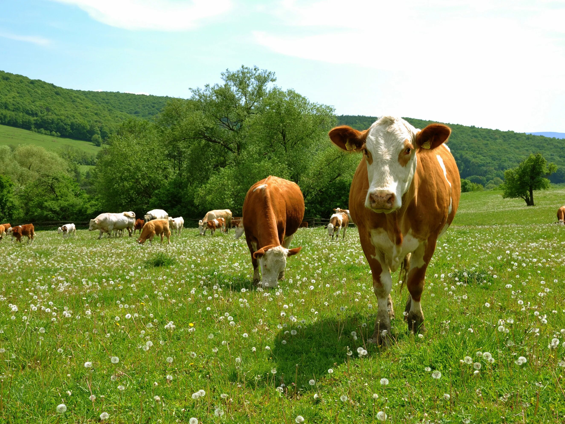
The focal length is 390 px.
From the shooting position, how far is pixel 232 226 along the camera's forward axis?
39.0 metres

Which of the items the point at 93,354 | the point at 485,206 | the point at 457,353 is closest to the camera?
the point at 457,353

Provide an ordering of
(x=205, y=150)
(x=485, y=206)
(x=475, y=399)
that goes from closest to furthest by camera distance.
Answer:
1. (x=475, y=399)
2. (x=205, y=150)
3. (x=485, y=206)

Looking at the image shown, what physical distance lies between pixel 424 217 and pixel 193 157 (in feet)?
172

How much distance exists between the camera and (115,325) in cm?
620

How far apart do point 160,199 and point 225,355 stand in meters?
54.9

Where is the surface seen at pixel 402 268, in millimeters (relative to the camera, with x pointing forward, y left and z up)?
(6964, -2137, -1009)

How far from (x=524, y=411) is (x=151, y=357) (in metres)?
3.99

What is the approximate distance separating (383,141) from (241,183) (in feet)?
131

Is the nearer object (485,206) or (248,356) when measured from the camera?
(248,356)

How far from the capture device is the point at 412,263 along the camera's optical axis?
5.80 meters

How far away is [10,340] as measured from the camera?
17.8 feet

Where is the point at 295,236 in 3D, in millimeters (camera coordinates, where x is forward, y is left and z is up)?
(22048, -753, -1398)

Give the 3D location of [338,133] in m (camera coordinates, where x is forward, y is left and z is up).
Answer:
(5.23, -0.75, 1.05)

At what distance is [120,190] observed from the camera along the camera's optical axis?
6028cm

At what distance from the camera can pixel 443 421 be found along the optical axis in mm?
3254

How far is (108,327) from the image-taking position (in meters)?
6.06

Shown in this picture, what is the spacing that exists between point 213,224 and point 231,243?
1304 centimetres

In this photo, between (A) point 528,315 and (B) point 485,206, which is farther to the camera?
(B) point 485,206

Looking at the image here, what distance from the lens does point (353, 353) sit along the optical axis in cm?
502

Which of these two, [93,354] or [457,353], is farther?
[93,354]

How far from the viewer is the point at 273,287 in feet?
28.3

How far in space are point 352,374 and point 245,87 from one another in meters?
55.2
